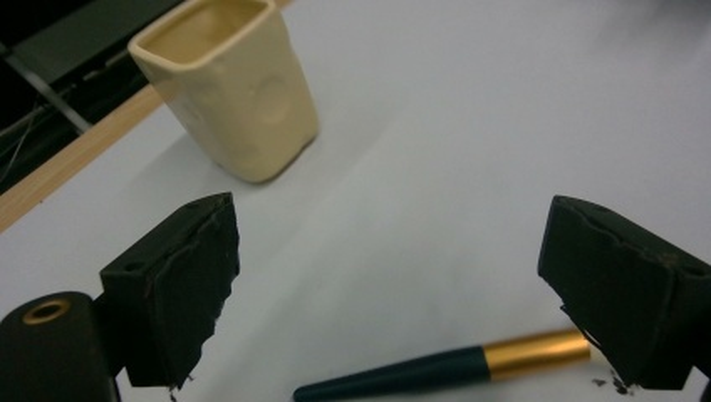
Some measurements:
Which is further off, the cup @ (x=230, y=82) or the handle @ (x=420, y=371)? Answer in JSON. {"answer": "cup"}
Going by depth from the camera, is the spot at pixel (x=597, y=327) the nearer one relative to the spot at pixel (x=267, y=57)? Answer in JSON. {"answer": true}
camera to the spot at pixel (x=116, y=215) distance pls
In centimeters, please. Roughly is fine. Answer in JSON. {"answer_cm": 31}
Figure out whether the spot at pixel (x=705, y=208) or the spot at pixel (x=84, y=67) is nearer the camera. Answer in JSON. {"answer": "spot at pixel (x=705, y=208)"}
I'd like the distance from the camera to the spot at pixel (x=503, y=136). In centimeters, please. Roughly is fine. Answer in JSON. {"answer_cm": 28}
I want to know how far the handle @ (x=420, y=371) is from the cup @ (x=230, y=82). In centimeters, please. Roughly is fine. Answer in JSON. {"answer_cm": 19}
How far is the spot at pixel (x=99, y=30) located from the spot at pixel (x=267, y=57), in centimeters? Roughly is fine. Answer in JSON. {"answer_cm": 162}
